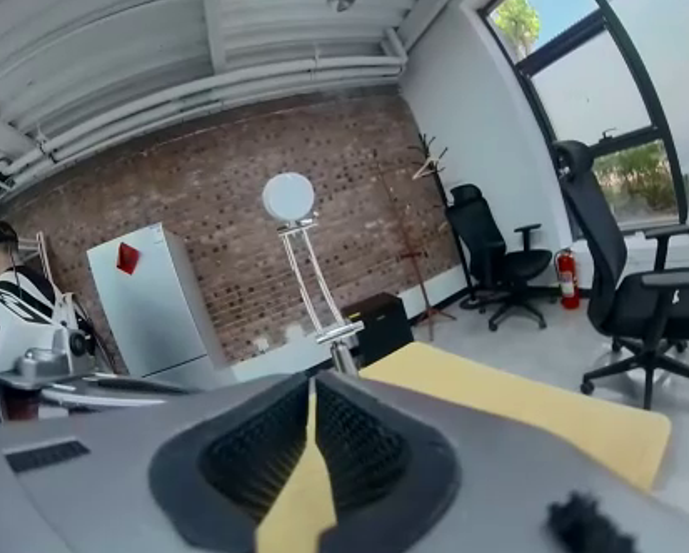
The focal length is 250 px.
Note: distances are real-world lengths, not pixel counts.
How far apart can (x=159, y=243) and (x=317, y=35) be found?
7.585ft

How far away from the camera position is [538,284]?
2040 millimetres

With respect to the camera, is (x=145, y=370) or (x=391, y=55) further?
(x=391, y=55)

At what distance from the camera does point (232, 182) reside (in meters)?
1.932

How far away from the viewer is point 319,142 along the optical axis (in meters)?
2.171

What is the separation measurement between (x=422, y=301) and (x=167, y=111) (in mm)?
2951

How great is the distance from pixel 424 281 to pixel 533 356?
133.3 cm

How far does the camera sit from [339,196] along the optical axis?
2260mm

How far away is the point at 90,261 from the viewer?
1081 mm

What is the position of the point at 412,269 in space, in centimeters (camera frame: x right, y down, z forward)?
(70.3, -6.2, 256.6)

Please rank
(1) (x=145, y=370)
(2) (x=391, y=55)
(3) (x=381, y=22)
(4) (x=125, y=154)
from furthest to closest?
(2) (x=391, y=55) → (3) (x=381, y=22) → (4) (x=125, y=154) → (1) (x=145, y=370)

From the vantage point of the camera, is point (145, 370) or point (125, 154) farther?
point (125, 154)

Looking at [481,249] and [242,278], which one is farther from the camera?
[242,278]

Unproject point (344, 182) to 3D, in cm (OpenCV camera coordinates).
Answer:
(1.0, -88.1, 227.1)

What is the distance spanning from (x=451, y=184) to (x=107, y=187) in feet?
11.025

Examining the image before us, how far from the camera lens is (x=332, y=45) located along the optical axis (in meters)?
1.949

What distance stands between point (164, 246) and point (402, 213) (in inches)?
84.03

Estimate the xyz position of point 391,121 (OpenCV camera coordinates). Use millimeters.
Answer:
(545, -1674, 2432)

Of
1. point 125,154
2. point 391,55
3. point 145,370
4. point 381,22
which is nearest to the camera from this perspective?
point 145,370

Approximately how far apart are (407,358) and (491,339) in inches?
58.88

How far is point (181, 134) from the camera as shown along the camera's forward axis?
174.3 cm

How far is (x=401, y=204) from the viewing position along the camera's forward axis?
2.489 m

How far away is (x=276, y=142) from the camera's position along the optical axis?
203.5cm
